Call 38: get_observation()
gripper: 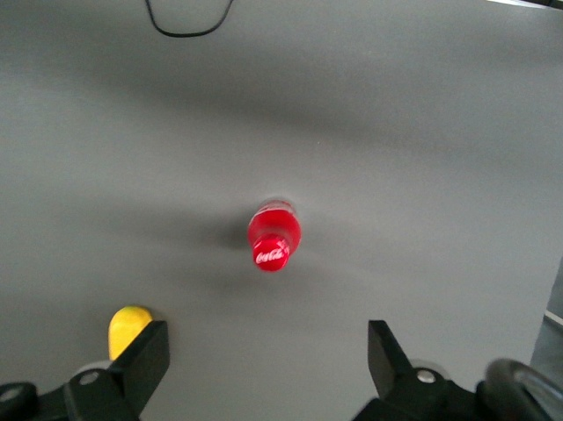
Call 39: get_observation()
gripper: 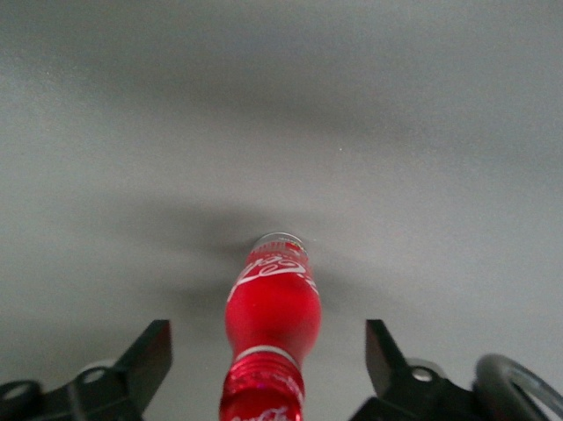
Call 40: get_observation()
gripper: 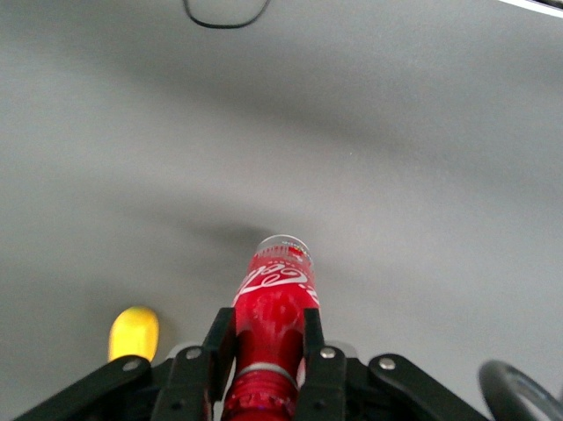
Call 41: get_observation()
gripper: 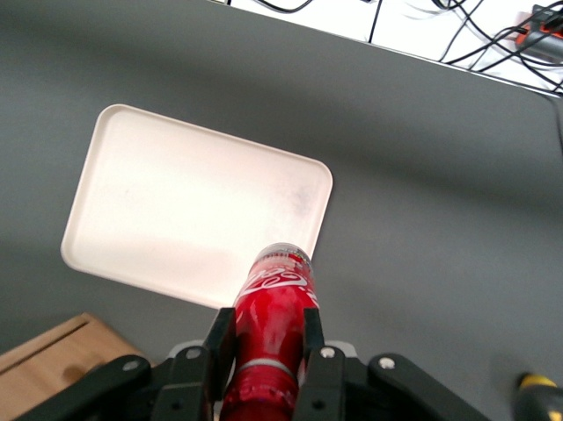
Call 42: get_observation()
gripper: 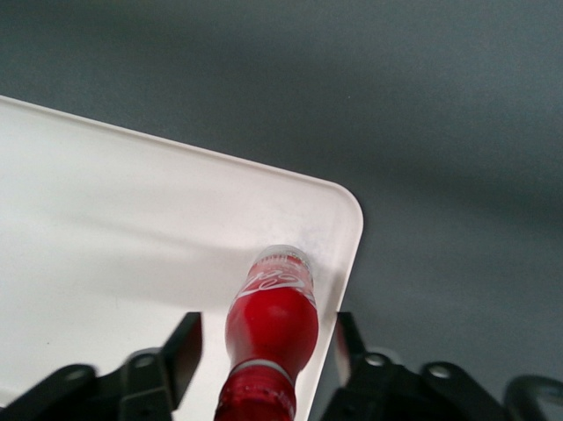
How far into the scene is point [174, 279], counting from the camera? 296mm
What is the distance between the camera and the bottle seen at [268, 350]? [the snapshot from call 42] 149mm
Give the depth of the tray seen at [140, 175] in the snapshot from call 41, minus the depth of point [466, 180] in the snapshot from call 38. 108mm
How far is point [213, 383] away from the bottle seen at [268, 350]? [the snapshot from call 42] 190mm
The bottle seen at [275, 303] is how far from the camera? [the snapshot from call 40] 149mm
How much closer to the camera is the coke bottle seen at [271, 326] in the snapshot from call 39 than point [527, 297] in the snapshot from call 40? 274mm
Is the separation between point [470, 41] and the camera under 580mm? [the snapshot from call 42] Yes
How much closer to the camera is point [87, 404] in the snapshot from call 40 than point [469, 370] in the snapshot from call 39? 209mm
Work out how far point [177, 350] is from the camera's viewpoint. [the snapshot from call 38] 450mm
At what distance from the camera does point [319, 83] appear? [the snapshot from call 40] 380mm
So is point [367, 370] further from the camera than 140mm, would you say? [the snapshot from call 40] No
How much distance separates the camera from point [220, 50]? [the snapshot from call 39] 265mm
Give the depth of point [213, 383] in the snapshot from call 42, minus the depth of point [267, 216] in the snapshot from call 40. -97mm
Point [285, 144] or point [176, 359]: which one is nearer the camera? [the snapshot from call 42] Point [176, 359]
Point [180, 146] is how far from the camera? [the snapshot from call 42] 285mm
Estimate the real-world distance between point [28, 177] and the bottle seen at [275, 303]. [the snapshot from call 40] 399mm
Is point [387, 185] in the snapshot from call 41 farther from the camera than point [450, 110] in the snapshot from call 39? Yes
